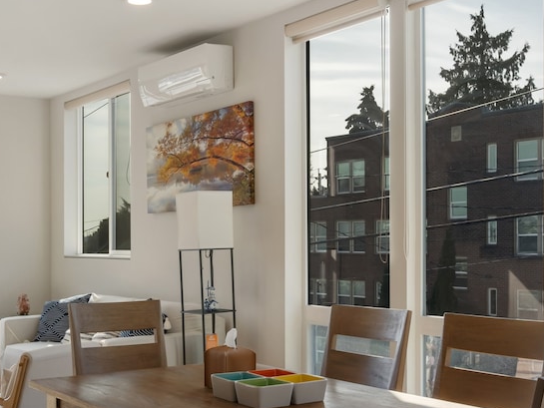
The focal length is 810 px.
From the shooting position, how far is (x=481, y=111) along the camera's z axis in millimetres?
3857

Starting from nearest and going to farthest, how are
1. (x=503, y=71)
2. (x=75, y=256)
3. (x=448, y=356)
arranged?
(x=448, y=356) → (x=503, y=71) → (x=75, y=256)

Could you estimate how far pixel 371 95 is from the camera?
14.3ft

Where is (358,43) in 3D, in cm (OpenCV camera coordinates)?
(46, -87, 447)

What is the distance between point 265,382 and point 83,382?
660mm

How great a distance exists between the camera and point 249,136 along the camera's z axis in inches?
195

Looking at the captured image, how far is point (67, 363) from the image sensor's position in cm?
484

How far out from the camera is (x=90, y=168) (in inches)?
277

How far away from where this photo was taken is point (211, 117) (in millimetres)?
5221

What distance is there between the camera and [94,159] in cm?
697

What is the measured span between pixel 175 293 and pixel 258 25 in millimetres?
1927

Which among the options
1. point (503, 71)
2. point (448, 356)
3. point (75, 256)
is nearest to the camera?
point (448, 356)

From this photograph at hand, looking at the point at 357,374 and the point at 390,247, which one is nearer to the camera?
the point at 357,374

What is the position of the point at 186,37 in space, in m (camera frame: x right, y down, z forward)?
(-0.57, -1.10, 5.35)

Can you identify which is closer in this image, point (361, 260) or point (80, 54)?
point (361, 260)

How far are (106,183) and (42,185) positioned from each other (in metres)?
0.99

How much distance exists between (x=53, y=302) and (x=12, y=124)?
2.06 meters

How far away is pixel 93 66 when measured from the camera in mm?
6100

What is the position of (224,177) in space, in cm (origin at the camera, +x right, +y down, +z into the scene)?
(-31, -17, 510)

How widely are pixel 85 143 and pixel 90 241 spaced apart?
89cm

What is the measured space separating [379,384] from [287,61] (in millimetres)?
2379

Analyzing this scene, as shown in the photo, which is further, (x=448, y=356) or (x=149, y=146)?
(x=149, y=146)

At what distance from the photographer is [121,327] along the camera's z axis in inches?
121
